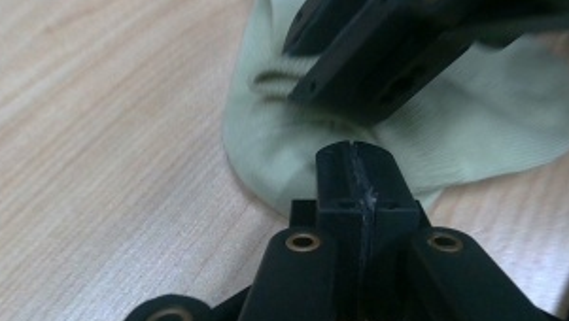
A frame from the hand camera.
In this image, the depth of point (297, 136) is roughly 4 inches.
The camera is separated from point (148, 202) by 5 inches.
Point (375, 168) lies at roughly 3 inches from the camera.
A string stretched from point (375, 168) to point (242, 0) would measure 4 inches.
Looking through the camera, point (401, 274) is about 3 inches away.
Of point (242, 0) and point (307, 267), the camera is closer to point (307, 267).
